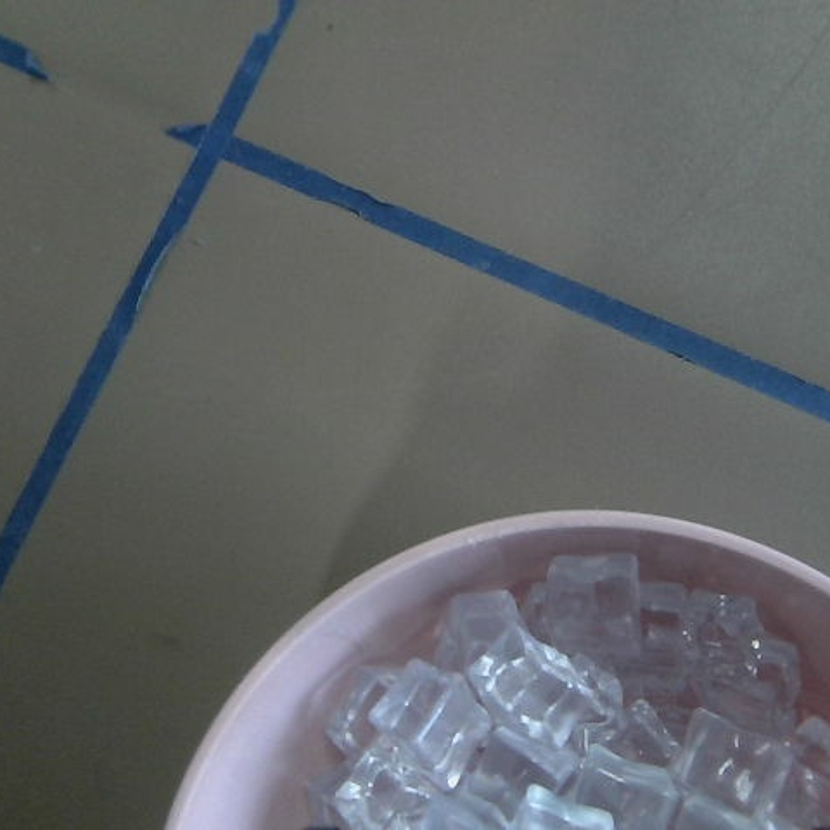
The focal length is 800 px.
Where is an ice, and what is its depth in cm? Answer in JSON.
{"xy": [429, 709], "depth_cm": 21.5}
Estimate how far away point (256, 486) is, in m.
0.289
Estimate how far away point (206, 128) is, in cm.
30.4
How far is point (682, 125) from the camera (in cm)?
28.9
